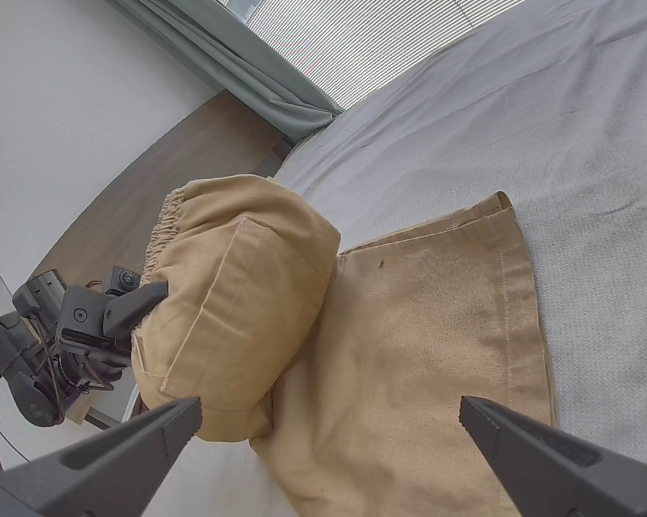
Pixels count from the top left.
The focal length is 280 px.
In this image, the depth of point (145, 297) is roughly 17.2 centimetres.
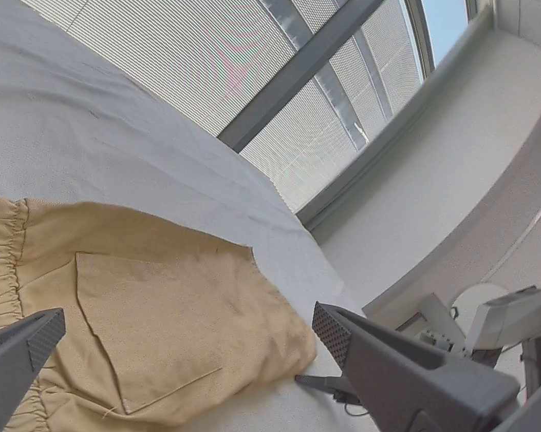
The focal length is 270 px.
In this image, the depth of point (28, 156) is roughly 20.6 centimetres.
